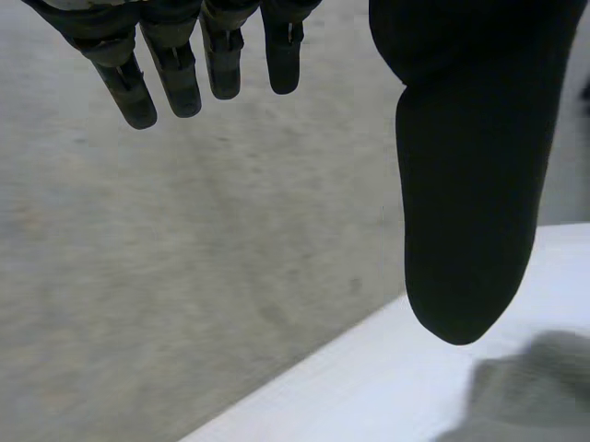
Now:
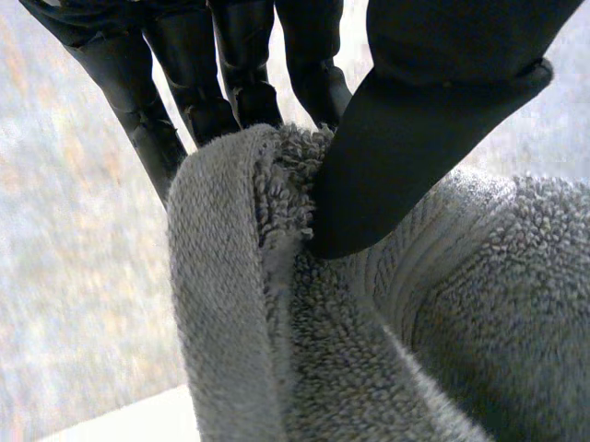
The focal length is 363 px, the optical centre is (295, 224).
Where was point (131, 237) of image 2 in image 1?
[63, 298]
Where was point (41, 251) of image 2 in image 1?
out of view
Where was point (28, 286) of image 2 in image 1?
out of view
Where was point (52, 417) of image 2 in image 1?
out of view
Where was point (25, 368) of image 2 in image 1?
out of view
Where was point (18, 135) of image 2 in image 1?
out of view
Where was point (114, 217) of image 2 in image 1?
[38, 280]
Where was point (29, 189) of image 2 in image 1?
out of view
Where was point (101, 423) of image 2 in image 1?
out of view
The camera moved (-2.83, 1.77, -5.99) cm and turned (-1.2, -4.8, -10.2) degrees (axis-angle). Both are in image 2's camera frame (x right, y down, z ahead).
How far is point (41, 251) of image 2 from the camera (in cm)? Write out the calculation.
In image 1: out of view, so can't triangulate
Depth by eye: about 57.3 cm
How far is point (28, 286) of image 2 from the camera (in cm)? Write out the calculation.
In image 1: out of view, so can't triangulate
Depth by eye: about 56.7 cm
